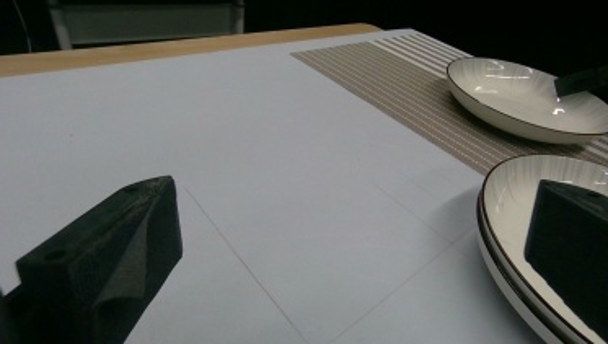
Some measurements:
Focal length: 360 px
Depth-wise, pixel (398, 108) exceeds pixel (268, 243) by 164 millimetres.
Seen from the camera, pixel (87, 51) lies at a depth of 407 millimetres.
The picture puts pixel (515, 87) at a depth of 453 millimetres.
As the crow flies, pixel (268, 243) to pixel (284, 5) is 1573 millimetres.
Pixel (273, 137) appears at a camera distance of 303 millimetres.
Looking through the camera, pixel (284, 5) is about 1577 millimetres away.
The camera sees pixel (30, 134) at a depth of 262 millimetres.
